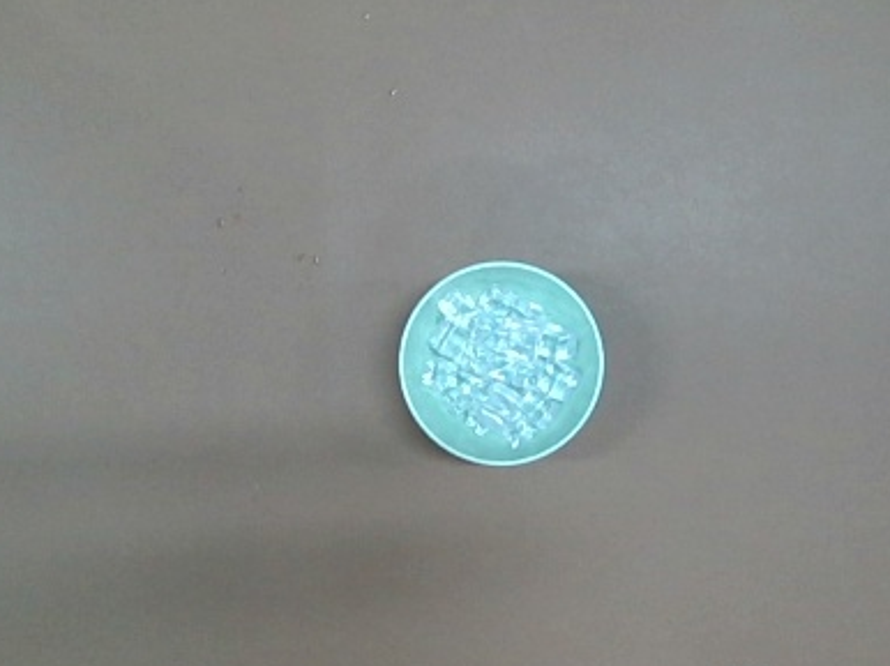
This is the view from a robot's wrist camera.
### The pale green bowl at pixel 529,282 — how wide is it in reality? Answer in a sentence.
The pale green bowl at pixel 529,282 measures 13.5 cm across.

